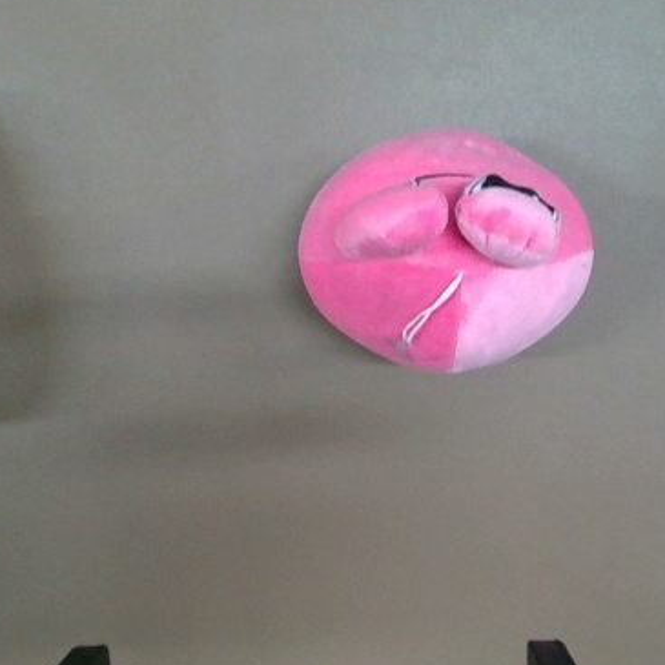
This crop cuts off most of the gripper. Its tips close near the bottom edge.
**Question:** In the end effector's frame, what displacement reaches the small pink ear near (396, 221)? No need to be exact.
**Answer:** Right: 3 cm, up: 12 cm, forward: 19 cm

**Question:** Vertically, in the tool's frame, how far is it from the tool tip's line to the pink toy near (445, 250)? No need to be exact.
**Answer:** Up: 11 cm

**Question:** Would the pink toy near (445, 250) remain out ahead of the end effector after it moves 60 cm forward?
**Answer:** No

